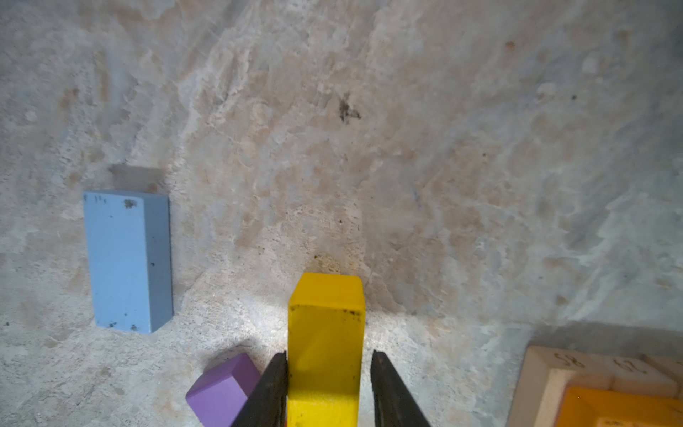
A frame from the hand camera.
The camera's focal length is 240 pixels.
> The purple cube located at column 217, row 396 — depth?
115 millimetres
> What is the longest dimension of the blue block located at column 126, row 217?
61 millimetres
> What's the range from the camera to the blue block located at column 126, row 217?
102 millimetres
